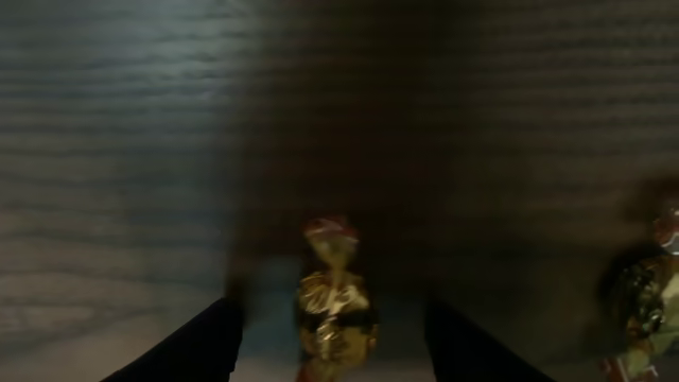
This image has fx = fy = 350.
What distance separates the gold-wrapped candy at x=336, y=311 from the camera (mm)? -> about 81mm
